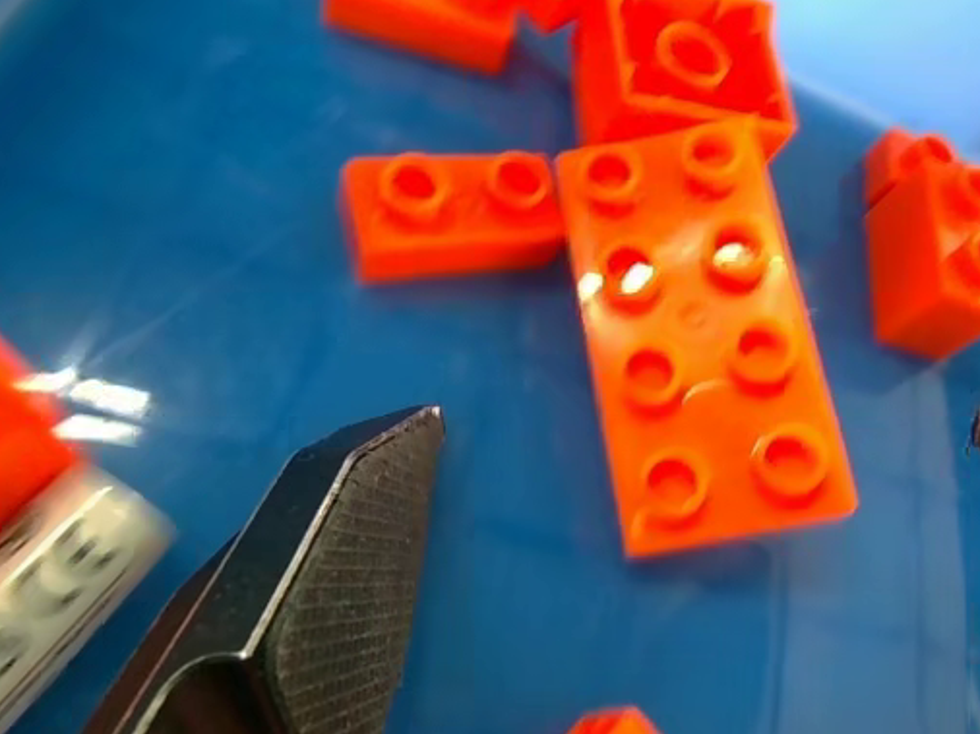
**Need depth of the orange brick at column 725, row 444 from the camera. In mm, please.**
I'd say 105 millimeters.

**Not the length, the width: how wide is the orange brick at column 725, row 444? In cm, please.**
Maybe 3.1 centimeters.

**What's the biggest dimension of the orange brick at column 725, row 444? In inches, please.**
Roughly 2.4 inches.

